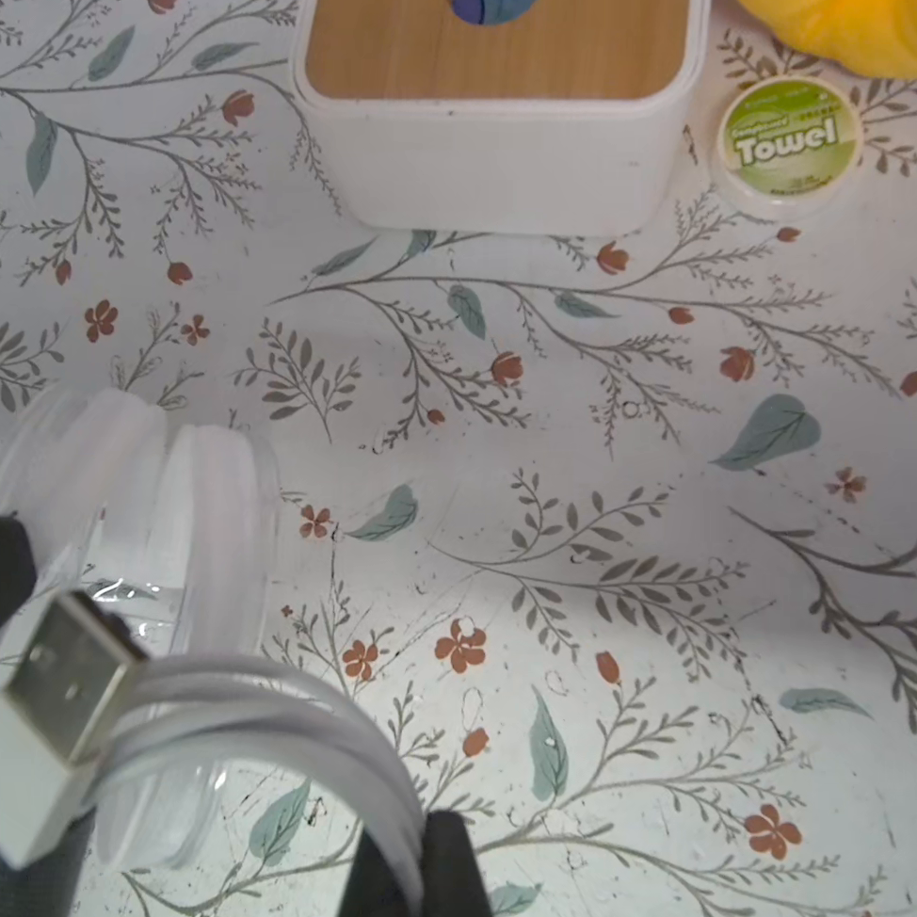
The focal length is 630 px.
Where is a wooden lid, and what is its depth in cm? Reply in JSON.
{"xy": [595, 42], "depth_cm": 18.3}
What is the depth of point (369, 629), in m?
0.225
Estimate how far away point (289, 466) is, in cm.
24.3
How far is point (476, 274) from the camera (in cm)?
24.2
